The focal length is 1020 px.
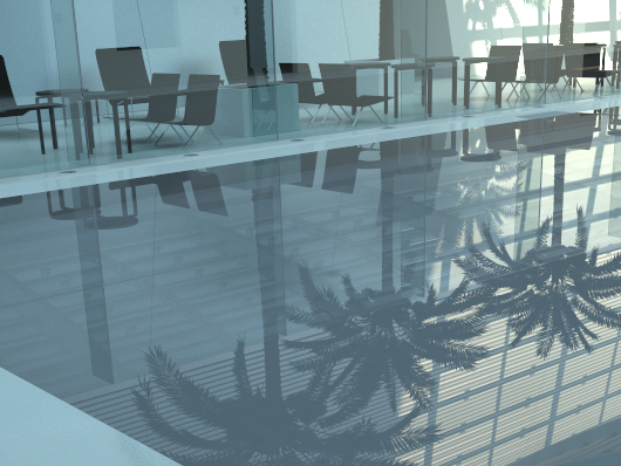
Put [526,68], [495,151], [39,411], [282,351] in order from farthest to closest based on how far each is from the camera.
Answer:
[526,68] → [495,151] → [282,351] → [39,411]

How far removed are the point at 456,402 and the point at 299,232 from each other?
3.93 meters

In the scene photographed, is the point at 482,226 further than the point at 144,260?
Yes

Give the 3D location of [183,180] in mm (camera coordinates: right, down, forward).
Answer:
(-1373, -543, 11200)

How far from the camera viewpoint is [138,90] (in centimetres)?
1258

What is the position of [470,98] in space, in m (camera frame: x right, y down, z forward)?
(2.46, -2.02, 16.43)

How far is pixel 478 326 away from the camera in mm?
5636

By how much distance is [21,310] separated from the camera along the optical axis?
626 cm

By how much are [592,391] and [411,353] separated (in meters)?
0.98

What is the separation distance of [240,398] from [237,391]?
3.8 inches

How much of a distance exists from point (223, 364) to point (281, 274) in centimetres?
187

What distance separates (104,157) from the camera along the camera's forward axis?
12.4m

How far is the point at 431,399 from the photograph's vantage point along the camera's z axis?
179 inches

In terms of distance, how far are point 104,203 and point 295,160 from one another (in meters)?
3.05

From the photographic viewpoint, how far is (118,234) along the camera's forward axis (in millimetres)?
8471

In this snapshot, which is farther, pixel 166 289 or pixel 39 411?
pixel 166 289

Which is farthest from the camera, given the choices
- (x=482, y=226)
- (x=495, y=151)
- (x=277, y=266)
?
(x=495, y=151)

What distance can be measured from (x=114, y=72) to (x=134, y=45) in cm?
41

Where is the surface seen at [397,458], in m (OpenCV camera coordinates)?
(0.34, 0.88, 3.93)

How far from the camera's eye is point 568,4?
57.9 ft

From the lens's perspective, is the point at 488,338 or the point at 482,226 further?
the point at 482,226

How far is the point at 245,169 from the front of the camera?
11894 millimetres

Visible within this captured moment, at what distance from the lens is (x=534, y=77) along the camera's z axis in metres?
17.4
